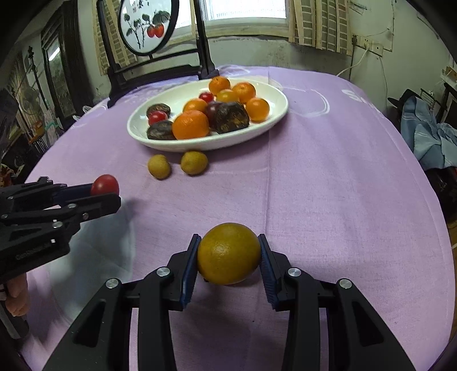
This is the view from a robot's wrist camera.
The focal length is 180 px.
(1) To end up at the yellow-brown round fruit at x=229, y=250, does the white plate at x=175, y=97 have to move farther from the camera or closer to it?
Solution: closer
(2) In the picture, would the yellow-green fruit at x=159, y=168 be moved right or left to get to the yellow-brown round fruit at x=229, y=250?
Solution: right
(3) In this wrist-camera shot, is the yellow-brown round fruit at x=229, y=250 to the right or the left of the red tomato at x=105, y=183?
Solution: right
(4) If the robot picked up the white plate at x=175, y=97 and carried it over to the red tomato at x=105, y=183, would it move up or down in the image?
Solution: down
